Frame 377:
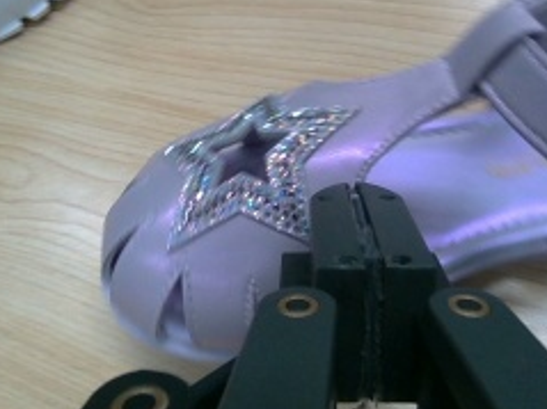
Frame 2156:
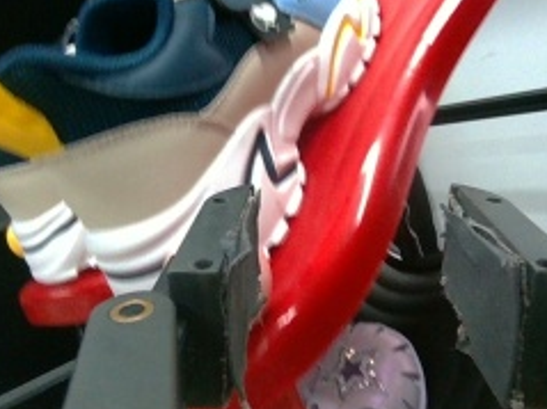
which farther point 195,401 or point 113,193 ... point 113,193
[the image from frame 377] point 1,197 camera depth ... 7.2 inches
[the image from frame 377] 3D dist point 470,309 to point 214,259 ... 2.4 inches
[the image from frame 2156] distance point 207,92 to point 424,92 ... 3.2 inches
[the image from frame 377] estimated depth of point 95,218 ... 6.8 inches
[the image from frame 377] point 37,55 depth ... 8.5 inches
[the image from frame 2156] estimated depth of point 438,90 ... 7.5 inches
